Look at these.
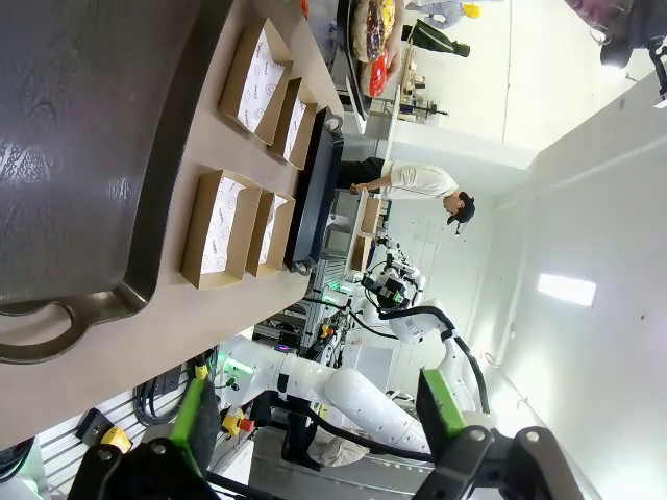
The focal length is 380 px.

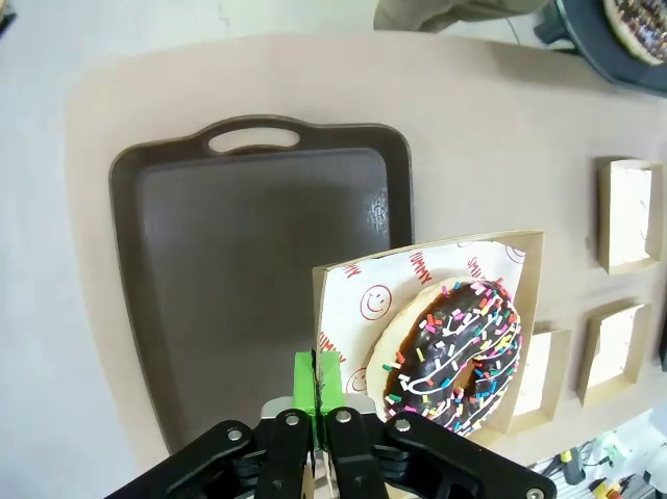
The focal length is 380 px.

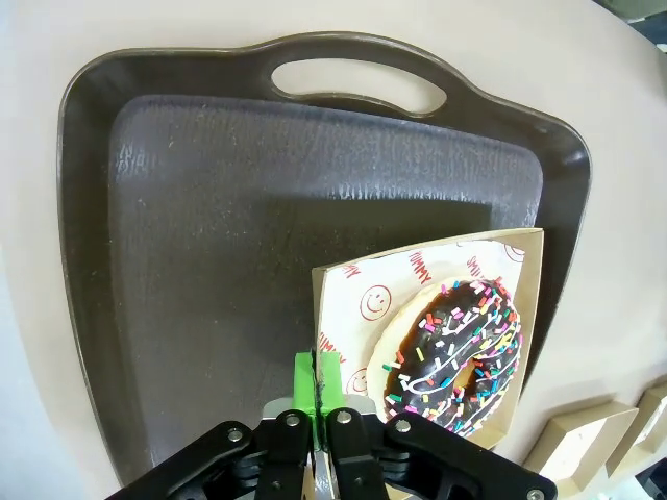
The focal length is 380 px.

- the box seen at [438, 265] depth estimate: 16.7 centimetres
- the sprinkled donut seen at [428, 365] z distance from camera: 16.4 centimetres
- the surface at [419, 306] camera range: 16.3 centimetres
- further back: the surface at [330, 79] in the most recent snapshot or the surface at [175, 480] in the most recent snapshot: The surface at [330, 79] in the most recent snapshot
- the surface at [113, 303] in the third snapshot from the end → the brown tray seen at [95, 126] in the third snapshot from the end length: 15.4 centimetres
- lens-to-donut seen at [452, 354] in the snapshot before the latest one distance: 16.0 centimetres
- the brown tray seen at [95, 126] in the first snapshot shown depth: 24.5 centimetres
